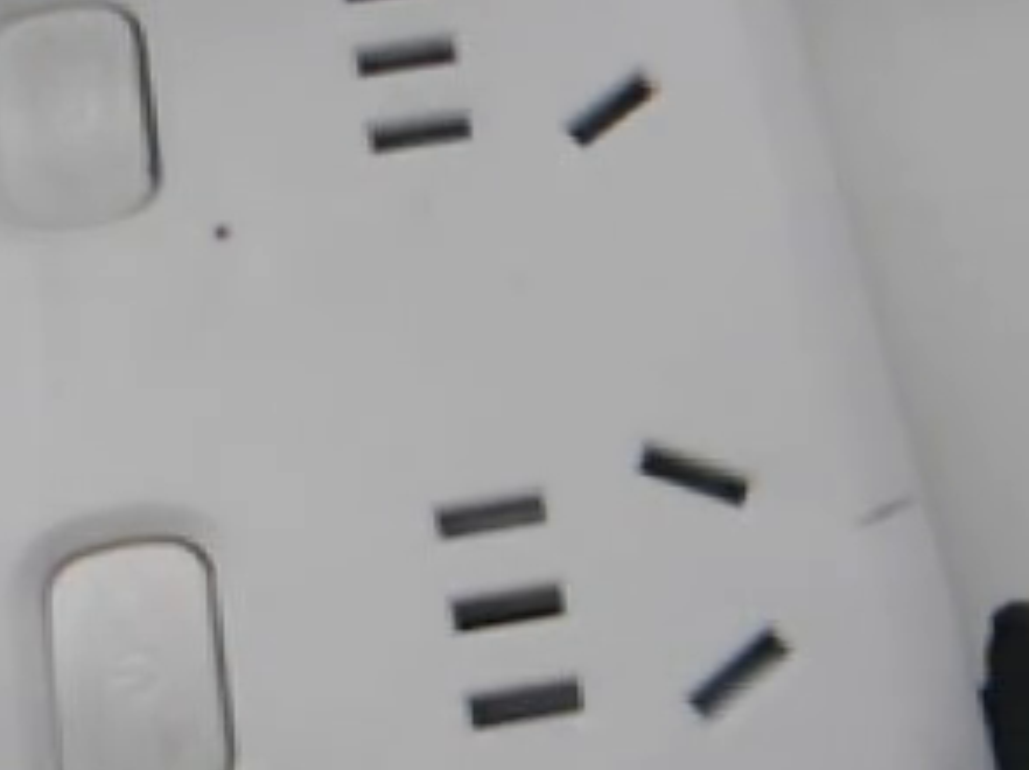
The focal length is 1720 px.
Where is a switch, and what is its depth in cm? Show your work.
Location: (138, 670)
Endpoints: (52, 691), (223, 673)
Span in pixels = sqrt((223 - 52)^2 + (691 - 673)^2) = 172 px
Actual span: about 1.1 cm
Depth = focal length * actual span / span in pixels = 1720 * 1.1 / 172 = 11.0 cm
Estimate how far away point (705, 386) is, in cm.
11.5
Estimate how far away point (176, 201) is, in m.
0.118
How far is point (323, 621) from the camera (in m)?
0.109
